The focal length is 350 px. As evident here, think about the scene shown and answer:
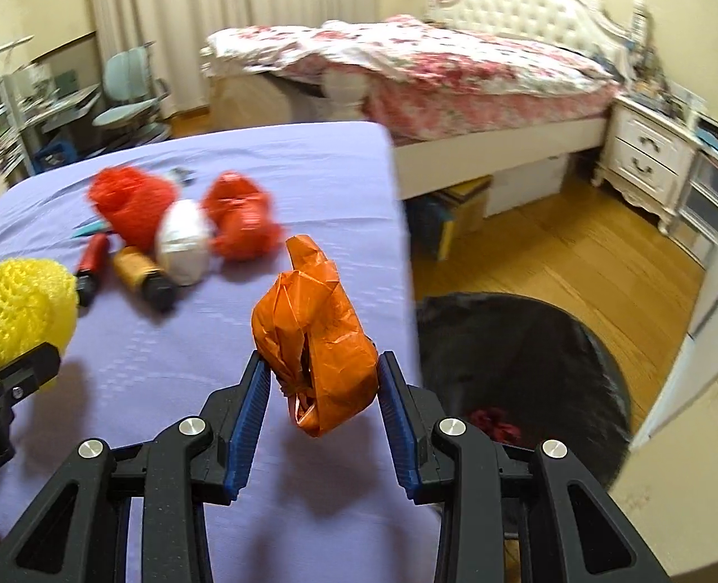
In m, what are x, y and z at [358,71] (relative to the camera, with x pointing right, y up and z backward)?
(0.008, 0.419, -0.569)

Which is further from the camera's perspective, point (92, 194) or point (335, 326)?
point (92, 194)

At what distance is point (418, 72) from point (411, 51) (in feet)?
0.44

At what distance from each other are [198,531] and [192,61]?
9.944 ft

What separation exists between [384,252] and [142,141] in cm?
243.5

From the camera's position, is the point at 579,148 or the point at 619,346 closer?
the point at 619,346

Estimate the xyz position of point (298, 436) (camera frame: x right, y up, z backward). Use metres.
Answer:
(-0.026, -0.065, -0.144)

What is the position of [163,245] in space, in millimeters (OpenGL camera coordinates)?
(-129, 30, -203)

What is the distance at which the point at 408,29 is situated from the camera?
157.7 centimetres

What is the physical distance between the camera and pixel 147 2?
1.53 m

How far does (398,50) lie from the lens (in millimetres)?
707

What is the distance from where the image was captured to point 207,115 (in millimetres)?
2380

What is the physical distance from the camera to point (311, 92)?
2.260ft

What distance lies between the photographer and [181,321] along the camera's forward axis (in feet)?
0.63

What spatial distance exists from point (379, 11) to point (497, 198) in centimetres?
267.2

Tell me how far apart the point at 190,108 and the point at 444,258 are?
8.216 feet

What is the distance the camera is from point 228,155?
36.5 cm

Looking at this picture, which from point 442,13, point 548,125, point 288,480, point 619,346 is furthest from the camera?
point 442,13

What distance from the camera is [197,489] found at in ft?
0.20

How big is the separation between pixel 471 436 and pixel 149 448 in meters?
0.07

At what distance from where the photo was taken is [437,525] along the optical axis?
0.12 metres

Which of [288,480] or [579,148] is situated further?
[579,148]

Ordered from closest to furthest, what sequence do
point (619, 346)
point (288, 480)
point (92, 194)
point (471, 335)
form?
1. point (288, 480)
2. point (92, 194)
3. point (471, 335)
4. point (619, 346)
